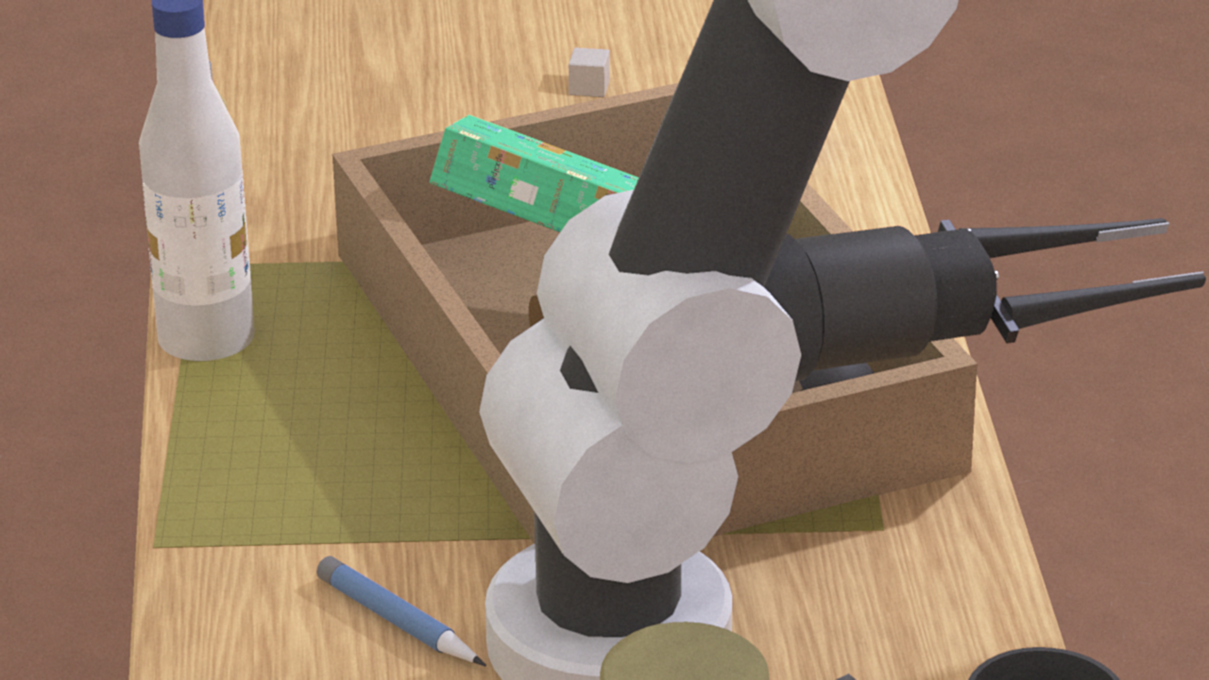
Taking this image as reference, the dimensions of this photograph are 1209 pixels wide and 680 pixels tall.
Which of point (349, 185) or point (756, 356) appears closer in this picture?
point (756, 356)

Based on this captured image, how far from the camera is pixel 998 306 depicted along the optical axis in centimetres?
180.4

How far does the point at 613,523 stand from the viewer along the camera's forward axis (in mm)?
1741

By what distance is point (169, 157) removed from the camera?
2028 millimetres

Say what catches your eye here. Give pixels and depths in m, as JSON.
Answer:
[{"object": "cube", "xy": [588, 72], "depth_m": 2.376}]

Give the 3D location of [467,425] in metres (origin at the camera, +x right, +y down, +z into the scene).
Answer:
(-0.081, 0.050, 2.012)

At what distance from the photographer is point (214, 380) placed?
208.3 centimetres

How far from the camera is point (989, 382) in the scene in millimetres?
3387

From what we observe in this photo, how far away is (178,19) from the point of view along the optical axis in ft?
6.54

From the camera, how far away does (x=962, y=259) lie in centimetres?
179.5

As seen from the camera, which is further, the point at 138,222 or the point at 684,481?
the point at 138,222

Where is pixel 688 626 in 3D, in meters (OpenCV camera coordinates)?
(0.041, 0.141, 1.683)

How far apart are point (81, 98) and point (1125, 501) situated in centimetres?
136.0

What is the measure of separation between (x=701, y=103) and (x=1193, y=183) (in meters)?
2.12

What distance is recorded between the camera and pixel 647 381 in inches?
67.04

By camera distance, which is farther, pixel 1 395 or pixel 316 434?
pixel 1 395

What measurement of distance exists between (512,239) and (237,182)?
0.23 metres

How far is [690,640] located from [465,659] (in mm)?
204
